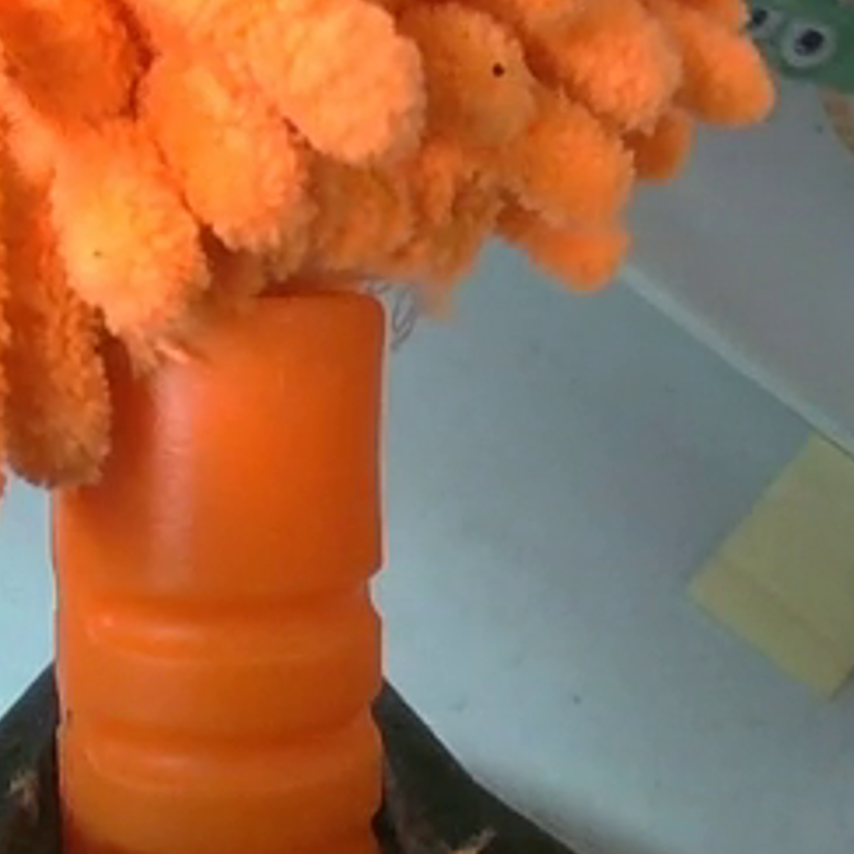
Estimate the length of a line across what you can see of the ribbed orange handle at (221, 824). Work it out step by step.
True span ≈ 2.2 cm
Opposite edges: (69, 823), (373, 825)
Span in pixels = √((373 - 69)² + (825 - 823)²) = 304 px
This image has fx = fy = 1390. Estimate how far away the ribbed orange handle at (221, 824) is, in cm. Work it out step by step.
Distance from the camera = focal length × true span / span in pixels = 1390 × 2.2 / 304 = 10.1 cm
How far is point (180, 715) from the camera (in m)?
0.095
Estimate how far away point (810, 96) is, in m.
0.307
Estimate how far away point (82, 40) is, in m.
0.076
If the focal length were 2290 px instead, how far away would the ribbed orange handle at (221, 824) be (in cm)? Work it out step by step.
Distance from the camera = focal length × true span / span in pixels = 2290 × 2.2 / 304 = 16.6 cm
